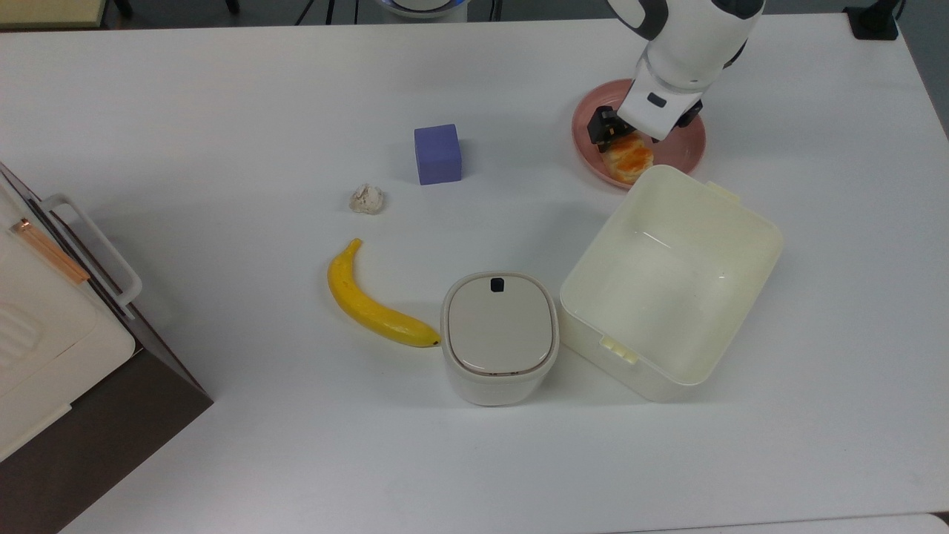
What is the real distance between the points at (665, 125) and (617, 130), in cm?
14.7
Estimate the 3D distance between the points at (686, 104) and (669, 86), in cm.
3.0
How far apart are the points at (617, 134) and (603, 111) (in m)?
0.05
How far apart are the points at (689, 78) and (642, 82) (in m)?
0.05
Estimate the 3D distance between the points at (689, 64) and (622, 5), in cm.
9.7
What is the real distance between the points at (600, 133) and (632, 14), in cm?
20.1
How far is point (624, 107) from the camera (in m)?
0.76
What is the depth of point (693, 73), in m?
0.72
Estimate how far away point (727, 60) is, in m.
0.69
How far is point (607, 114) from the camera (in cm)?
86.2
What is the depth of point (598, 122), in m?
0.88
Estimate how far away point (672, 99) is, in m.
0.75
